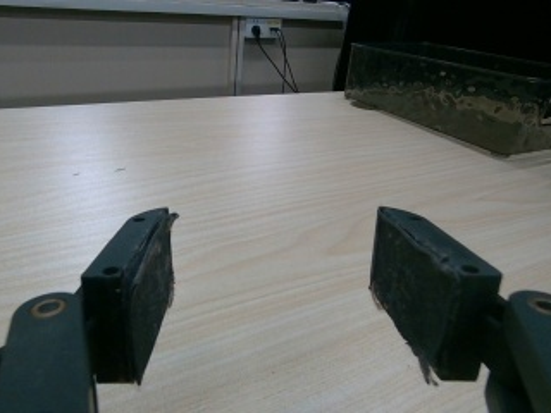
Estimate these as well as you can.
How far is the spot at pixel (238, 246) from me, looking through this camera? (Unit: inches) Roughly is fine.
9 inches.
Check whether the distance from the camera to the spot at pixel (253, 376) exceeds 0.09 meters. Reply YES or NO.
YES.
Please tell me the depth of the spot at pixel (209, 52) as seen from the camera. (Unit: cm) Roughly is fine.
160 centimeters.
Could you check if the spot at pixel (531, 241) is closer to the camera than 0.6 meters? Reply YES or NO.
YES.
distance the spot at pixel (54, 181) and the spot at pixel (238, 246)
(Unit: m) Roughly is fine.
0.15 meters.
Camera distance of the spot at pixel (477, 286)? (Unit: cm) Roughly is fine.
7 centimeters.
